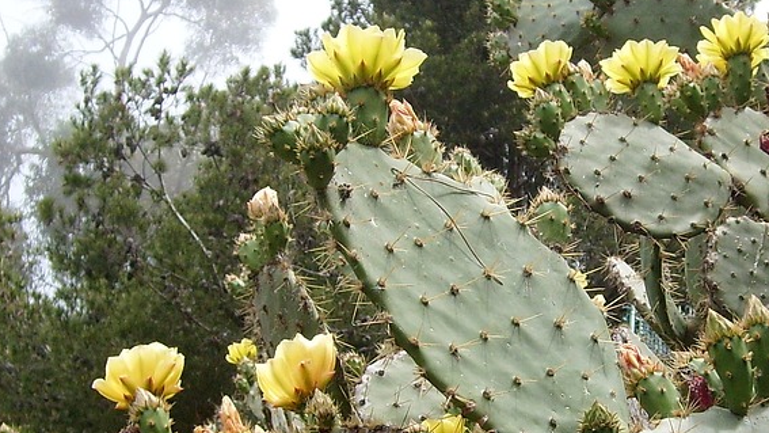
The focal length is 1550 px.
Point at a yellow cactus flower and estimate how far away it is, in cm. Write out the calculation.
Position in the image: (364, 59)
Edge pixels: (308, 59), (426, 57)
Size in the image = sqrt((426 - 308)**2 + (59 - 57)**2) = 118 px
Physical size ~ 9.5 cm
Depth = focal length * physical size / size in the image = 1550 * 9.5 / 118 = 124.8 cm
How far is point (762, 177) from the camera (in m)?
1.70
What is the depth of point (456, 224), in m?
1.22
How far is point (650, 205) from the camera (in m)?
1.65
